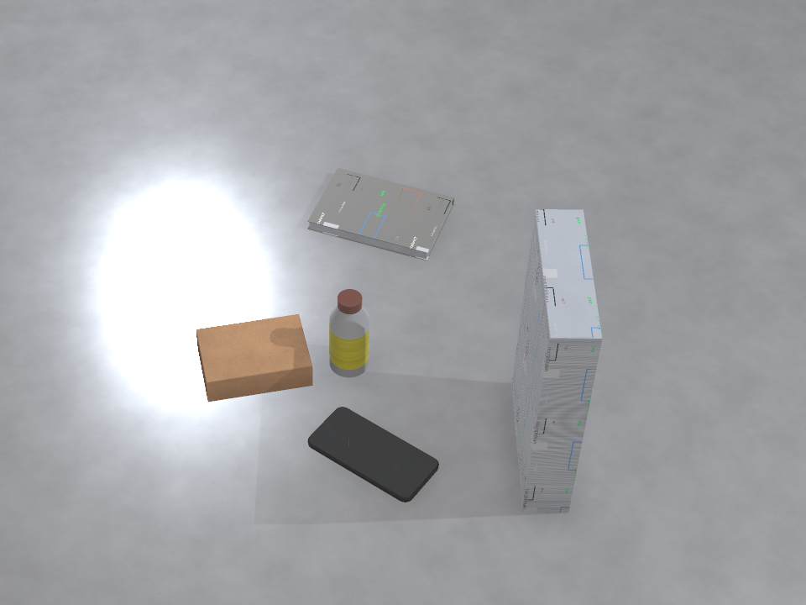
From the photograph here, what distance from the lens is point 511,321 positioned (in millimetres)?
1951

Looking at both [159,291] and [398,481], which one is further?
[159,291]

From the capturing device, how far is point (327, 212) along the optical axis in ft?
6.76

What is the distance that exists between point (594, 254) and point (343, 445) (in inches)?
18.85

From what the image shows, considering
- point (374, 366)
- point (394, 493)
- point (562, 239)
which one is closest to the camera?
point (562, 239)

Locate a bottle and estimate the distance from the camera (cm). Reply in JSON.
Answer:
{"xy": [348, 335], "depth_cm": 181.9}

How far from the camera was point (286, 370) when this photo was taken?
1.83 meters

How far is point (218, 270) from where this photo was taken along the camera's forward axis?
1997 millimetres

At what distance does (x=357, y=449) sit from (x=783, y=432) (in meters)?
0.52

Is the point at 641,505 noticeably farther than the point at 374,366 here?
No

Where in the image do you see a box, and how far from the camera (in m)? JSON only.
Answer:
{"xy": [554, 360], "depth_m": 1.548}

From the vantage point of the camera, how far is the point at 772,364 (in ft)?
6.28

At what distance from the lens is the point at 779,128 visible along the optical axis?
7.354 ft

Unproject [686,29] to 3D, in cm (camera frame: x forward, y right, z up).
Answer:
(240.6, 45.5, 43.7)

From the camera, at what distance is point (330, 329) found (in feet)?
6.02

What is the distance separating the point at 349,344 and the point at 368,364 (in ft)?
0.22

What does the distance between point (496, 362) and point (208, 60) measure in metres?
0.74

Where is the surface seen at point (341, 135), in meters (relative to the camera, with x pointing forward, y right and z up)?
(2.196, -0.090, 0.244)

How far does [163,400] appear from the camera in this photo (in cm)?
184.0
